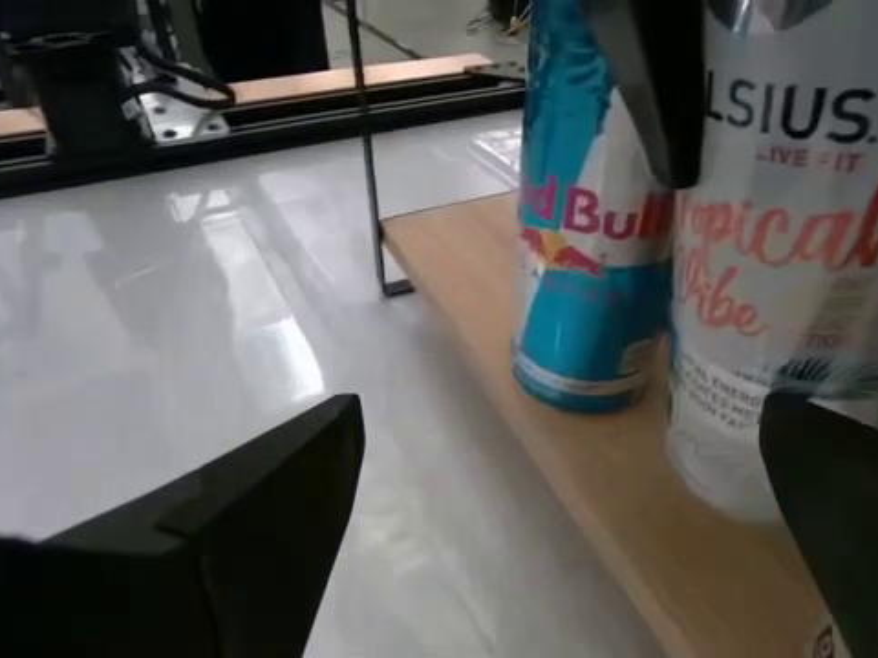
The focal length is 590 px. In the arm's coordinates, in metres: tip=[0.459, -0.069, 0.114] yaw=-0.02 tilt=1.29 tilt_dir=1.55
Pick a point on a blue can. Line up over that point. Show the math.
Blue can: pixel (588, 238)
Spot straight below the gripper: below the image
Offset right in the image ≈ 0.011 m
Offset up in the image ≈ 0.066 m
Image right, in the arm's axes = (cos(yaw), sin(yaw)) = (cos(-0.02), sin(-0.02)) = (1.000, -0.020)
Image up, in the arm's axes = (-sin(yaw), cos(yaw)) = (0.020, 1.000)
Move = offset right × image right + offset up × image up = 0.011 × (1.000, -0.020) + 0.066 × (0.020, 1.000) = (0.012, 0.066) m
Target = tip + move = (0.459, -0.069) + (0.012, 0.066) = (0.471, -0.003) m
Length of the move = √(0.012² + 0.066²) = 0.067 m
Already lined up (within 0.02 m)? 0.067 ≥ 0.02, so no
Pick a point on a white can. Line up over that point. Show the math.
White can: pixel (803, 256)
Spot straight below the gripper: below the image
Offset right in the image ≈ 0.037 m
Offset up in the image ≈ 0.007 m
Image right, in the arm's axes = (cos(yaw), sin(yaw)) = (cos(-0.02), sin(-0.02)) = (1.000, -0.020)
Image up, in the arm's axes = (-sin(yaw), cos(yaw)) = (0.020, 1.000)
Move = offset right × image right + offset up × image up = 0.037 × (1.000, -0.020) + 0.007 × (0.020, 1.000) = (0.037, 0.006) m
Target = tip + move = (0.459, -0.069) + (0.037, 0.006) = (0.496, -0.063) m
Length of the move = √(0.037² + 0.006²) = 0.037 m
Already lined up (within 0.02 m)? 0.037 ≥ 0.02, so no
